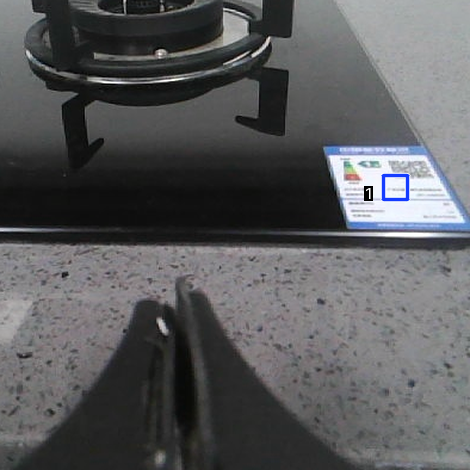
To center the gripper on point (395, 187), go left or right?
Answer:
right
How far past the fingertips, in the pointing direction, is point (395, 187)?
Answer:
about 13.4 cm
